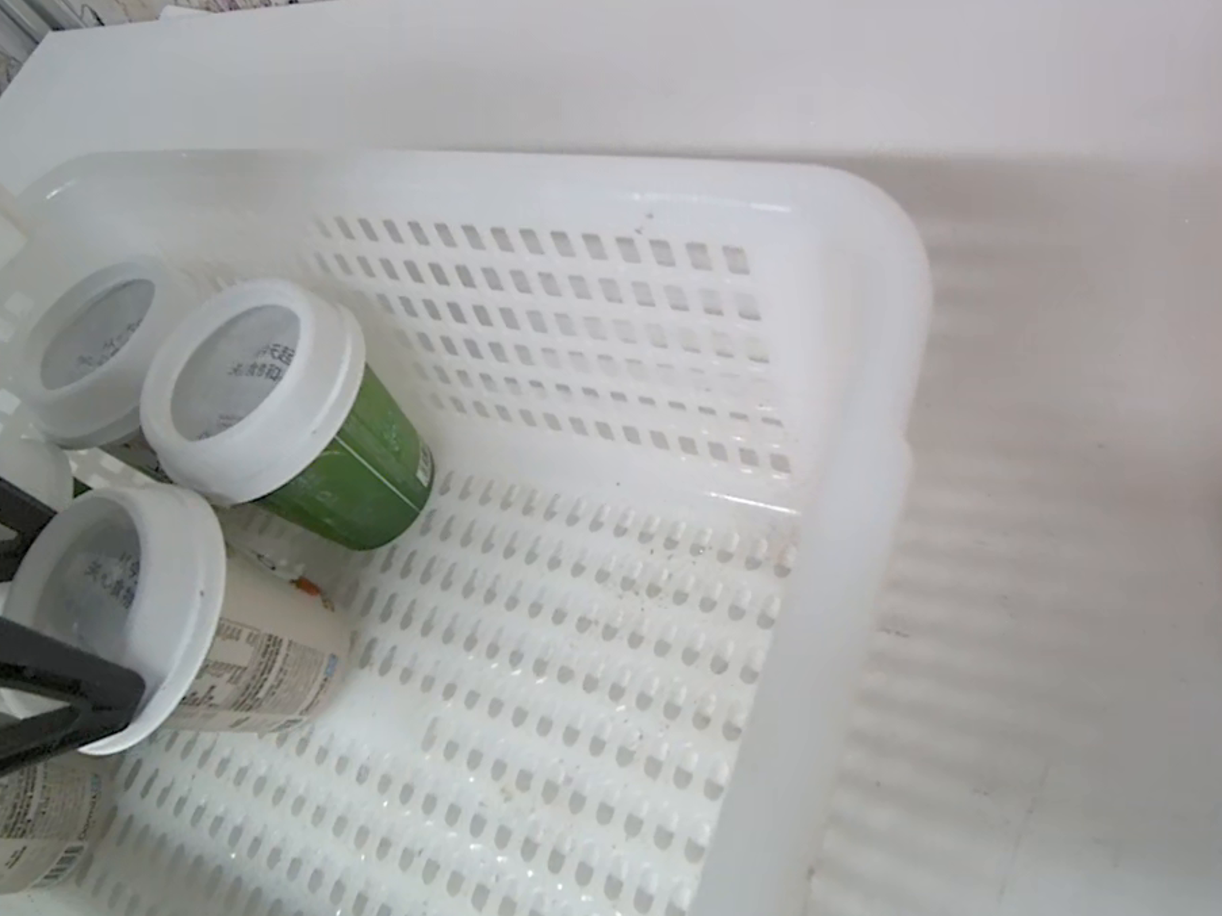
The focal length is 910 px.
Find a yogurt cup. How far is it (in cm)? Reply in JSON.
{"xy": [129, 583], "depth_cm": 26.4}
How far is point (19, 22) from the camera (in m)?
0.709
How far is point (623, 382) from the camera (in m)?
0.282
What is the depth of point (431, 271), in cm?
28.4
